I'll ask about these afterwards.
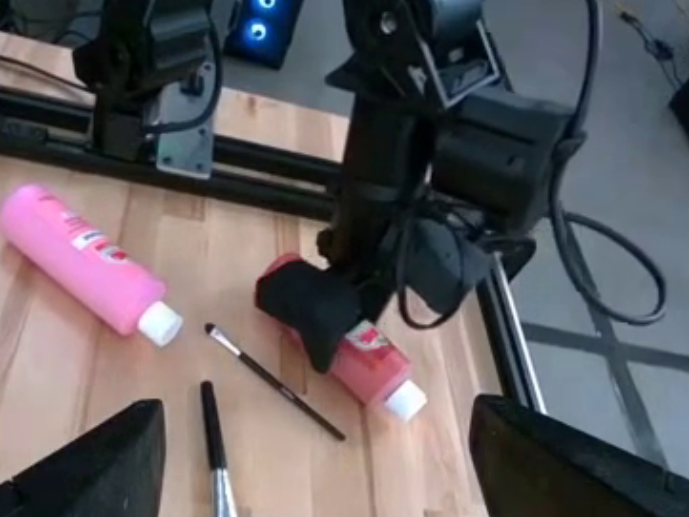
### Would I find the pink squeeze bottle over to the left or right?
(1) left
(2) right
(1) left

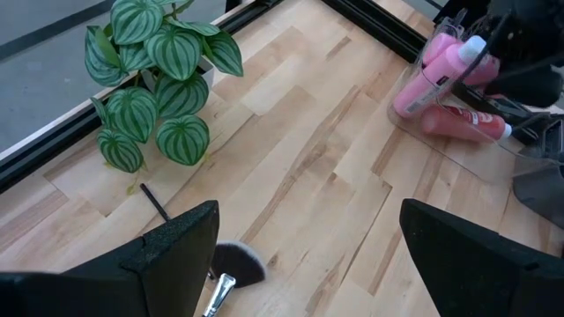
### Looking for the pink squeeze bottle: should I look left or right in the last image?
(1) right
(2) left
(1) right

